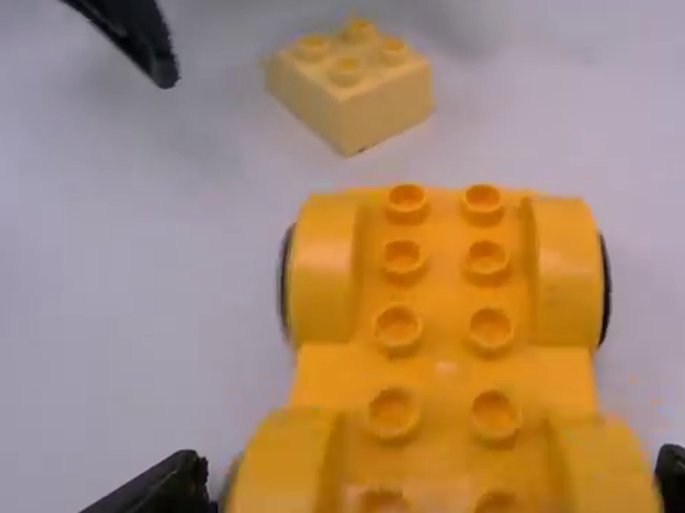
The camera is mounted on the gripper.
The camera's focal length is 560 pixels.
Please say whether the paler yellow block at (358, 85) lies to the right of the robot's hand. No.
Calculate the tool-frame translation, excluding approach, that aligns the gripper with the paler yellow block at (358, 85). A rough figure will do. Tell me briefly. The gripper should go 20 mm left and 53 mm up.
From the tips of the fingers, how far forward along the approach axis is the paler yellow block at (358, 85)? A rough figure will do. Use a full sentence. The paler yellow block at (358, 85) lies ahead of the gripper tips, along the gripper axis, by 91 mm.
